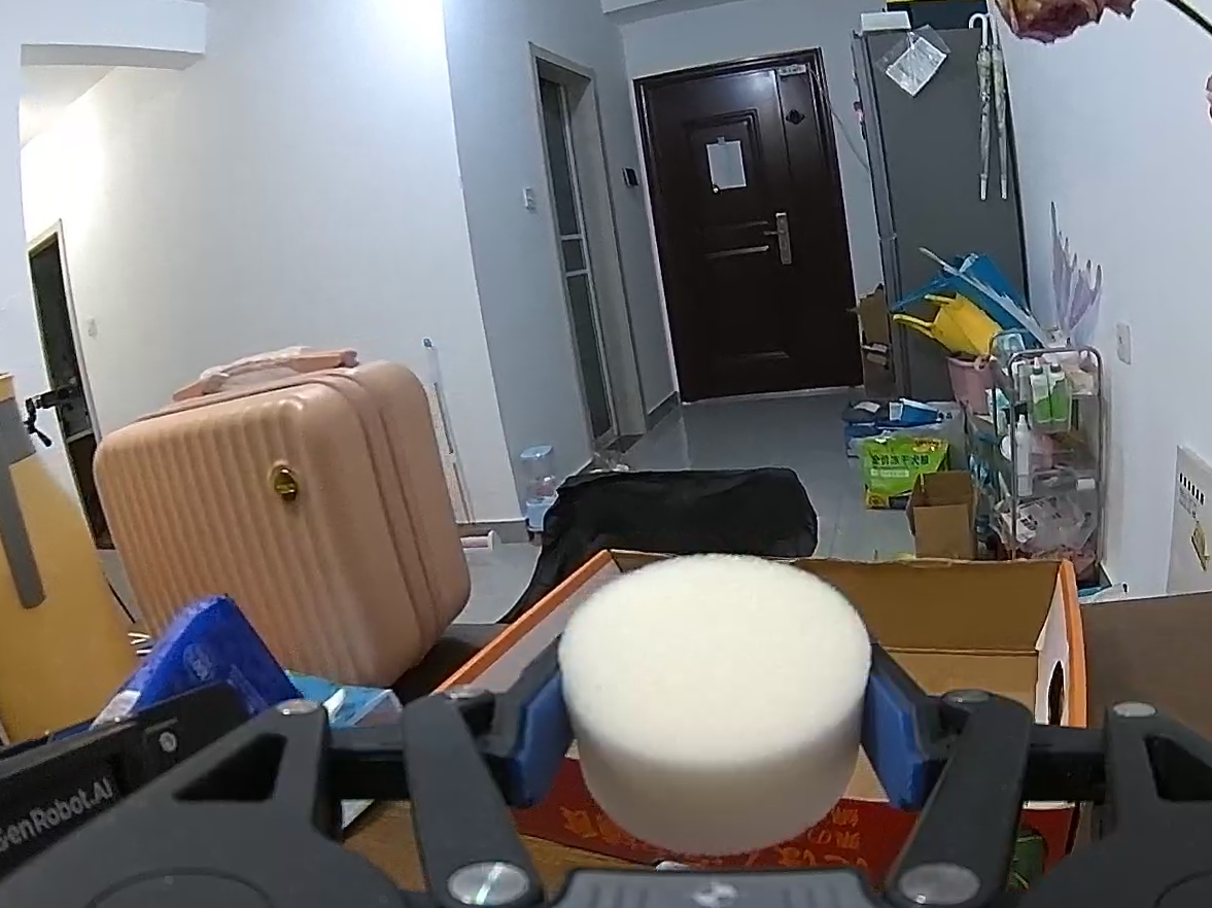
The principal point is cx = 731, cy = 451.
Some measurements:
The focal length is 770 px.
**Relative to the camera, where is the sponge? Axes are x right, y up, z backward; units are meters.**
(-0.001, -0.029, -0.111)

